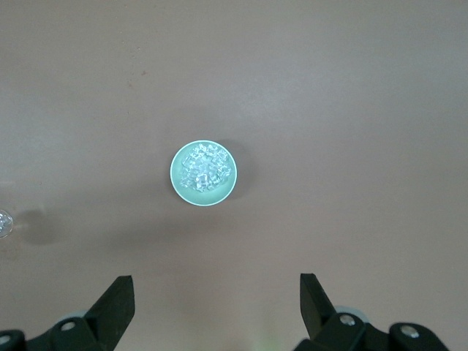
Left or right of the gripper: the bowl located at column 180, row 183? left
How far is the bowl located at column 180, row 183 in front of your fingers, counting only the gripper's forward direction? around 432 millimetres
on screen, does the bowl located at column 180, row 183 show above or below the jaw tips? above
